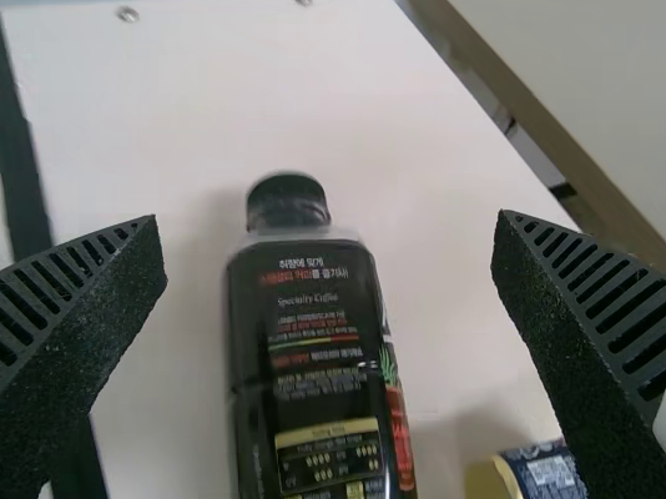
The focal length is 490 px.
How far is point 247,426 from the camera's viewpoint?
0.547 feet

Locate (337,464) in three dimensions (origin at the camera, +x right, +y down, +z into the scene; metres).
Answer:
(0.002, 0.067, 0.155)

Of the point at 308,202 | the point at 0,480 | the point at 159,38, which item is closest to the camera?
the point at 0,480

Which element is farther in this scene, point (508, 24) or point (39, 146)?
point (508, 24)

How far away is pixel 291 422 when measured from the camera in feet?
0.527

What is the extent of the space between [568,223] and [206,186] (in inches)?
9.17

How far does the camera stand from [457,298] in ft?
0.895

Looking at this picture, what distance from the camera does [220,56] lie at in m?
0.346

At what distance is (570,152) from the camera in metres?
0.354

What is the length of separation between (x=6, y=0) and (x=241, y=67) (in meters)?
0.200

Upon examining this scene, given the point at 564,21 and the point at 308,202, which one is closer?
the point at 308,202

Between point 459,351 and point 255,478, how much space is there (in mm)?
135

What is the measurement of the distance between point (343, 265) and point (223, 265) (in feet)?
0.298

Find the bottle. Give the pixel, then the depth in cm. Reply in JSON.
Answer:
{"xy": [307, 346], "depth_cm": 17.3}

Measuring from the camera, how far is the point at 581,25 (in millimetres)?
440

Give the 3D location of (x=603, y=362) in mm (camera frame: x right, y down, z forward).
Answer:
(39, 16, 69)

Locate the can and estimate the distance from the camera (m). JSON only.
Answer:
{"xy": [539, 489], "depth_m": 0.183}

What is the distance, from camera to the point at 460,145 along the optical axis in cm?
33.7

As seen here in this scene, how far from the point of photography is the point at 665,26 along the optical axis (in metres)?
0.472
